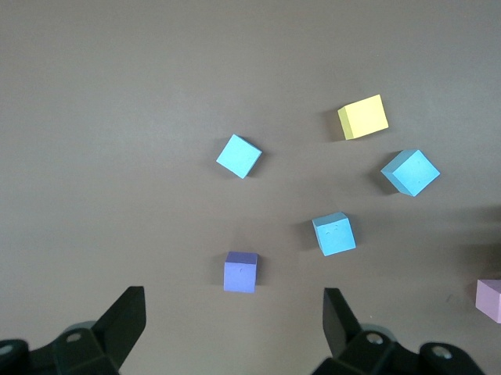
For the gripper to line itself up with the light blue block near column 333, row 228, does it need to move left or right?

right

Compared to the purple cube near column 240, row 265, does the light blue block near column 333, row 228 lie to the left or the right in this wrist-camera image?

right

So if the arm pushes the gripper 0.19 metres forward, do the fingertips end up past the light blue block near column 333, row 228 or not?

no

